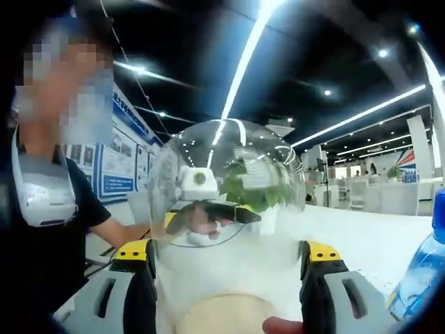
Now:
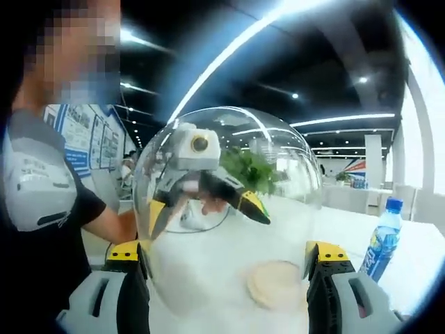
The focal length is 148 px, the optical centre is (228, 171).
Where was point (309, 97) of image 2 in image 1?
[342, 91]
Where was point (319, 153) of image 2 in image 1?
[369, 151]
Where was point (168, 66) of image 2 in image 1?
[197, 90]
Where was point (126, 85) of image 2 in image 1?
[163, 115]
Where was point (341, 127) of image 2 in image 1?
[383, 117]
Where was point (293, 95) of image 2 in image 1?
[325, 92]
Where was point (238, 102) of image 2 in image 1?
[277, 113]
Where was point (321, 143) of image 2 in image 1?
[369, 140]
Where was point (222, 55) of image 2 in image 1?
[242, 68]
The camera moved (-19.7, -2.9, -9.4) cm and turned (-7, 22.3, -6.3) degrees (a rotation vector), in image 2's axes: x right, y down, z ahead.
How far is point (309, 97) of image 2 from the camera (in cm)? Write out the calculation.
Same point in image 1: (342, 91)
Lens distortion: too large to triangulate
Estimated depth ≈ 268.1 cm
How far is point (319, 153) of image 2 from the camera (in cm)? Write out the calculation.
Same point in image 1: (369, 151)
Lens distortion: too large to triangulate
Estimated depth ≈ 486.4 cm
